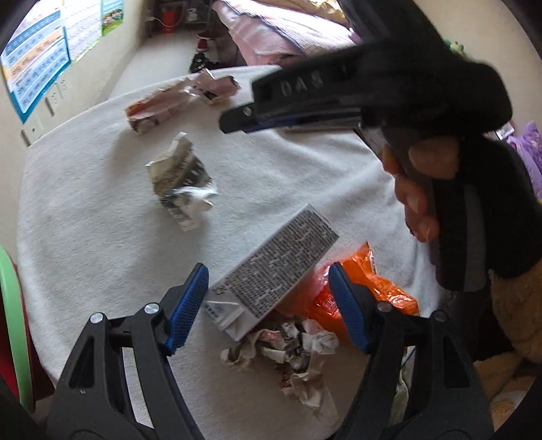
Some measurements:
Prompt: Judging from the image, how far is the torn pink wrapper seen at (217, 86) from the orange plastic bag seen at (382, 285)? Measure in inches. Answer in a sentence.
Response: The orange plastic bag seen at (382, 285) lies at a distance from the torn pink wrapper seen at (217, 86) of about 12.2 inches.

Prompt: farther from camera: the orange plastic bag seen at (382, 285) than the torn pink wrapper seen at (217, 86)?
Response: No.

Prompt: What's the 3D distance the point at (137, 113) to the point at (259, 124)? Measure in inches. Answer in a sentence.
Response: The point at (137, 113) and the point at (259, 124) are 6.9 inches apart.

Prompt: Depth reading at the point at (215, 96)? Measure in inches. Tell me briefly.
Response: The point at (215, 96) is at a depth of 10.1 inches.

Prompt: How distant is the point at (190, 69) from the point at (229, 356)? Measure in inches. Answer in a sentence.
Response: A straight line from the point at (229, 356) to the point at (190, 69) would be 56.0 inches long.

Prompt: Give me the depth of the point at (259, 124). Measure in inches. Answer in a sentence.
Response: Seen from the camera, the point at (259, 124) lies at a depth of 5.3 inches.

